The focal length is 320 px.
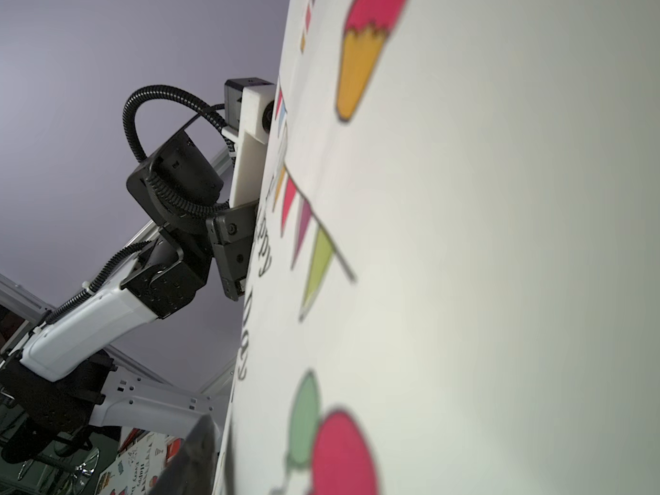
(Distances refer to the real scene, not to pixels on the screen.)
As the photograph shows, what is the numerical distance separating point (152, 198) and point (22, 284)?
0.606m

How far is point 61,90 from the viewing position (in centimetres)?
49.8

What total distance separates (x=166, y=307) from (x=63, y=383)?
0.643 ft

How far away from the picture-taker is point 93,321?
297 mm

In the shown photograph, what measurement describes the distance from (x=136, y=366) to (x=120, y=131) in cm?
52.9

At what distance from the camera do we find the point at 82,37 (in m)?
0.486

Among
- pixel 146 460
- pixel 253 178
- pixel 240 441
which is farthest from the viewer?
pixel 146 460

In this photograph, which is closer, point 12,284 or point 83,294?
point 83,294

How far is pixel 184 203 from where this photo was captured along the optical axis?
0.256m

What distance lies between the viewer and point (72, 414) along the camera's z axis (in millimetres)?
353

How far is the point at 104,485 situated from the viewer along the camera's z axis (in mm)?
759

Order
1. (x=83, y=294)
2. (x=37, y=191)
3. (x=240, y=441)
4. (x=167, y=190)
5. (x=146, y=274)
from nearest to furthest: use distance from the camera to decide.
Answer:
1. (x=240, y=441)
2. (x=167, y=190)
3. (x=146, y=274)
4. (x=83, y=294)
5. (x=37, y=191)

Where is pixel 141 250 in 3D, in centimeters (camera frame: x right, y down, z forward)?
(-19.5, 0.2, 30.6)

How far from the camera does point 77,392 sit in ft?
1.163

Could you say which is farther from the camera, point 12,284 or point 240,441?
point 12,284

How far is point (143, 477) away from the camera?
27.77 inches

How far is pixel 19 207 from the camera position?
533 mm

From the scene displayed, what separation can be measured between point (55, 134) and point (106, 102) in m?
0.110

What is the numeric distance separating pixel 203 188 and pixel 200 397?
372mm

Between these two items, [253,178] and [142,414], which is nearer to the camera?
[253,178]

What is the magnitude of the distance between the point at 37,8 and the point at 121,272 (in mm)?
482

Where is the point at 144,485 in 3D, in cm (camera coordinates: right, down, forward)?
(-43.4, 52.0, 68.5)

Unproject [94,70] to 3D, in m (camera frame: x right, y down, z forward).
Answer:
(-0.410, -0.289, 0.507)
